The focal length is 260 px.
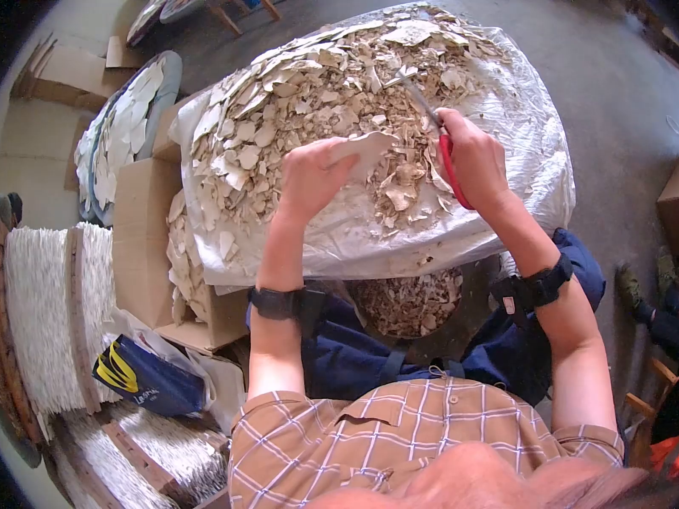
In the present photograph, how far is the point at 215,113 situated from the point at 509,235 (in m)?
0.69

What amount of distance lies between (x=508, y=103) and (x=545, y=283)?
0.36m

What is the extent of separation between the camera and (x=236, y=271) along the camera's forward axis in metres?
0.56

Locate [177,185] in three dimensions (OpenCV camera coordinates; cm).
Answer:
(-60.8, -26.7, 81.7)

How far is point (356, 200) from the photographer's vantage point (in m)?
0.46

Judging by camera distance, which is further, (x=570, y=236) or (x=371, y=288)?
(x=371, y=288)

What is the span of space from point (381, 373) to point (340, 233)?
260 mm

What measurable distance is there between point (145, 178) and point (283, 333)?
2.672 feet

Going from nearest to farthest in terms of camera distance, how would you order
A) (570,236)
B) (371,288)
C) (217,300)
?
(570,236)
(217,300)
(371,288)

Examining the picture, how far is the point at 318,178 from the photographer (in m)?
0.27

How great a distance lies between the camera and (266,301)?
1.004ft

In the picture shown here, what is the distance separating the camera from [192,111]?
60.2 centimetres

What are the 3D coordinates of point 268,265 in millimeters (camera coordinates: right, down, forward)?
(-82, 12, 294)

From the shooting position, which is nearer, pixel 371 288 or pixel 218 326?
pixel 218 326

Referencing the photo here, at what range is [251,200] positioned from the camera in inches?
21.02

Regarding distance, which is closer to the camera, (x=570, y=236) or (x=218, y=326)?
(x=570, y=236)

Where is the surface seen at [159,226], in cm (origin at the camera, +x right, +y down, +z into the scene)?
(-63.6, -10.8, 75.9)

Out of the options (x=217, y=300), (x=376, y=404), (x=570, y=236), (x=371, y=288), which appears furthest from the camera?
(x=371, y=288)

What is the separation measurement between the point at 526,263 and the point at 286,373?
0.31 m

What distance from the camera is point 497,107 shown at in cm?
36.3

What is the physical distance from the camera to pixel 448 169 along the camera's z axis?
0.24 m

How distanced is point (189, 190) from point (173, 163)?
354 mm

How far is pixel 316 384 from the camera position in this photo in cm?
35.3
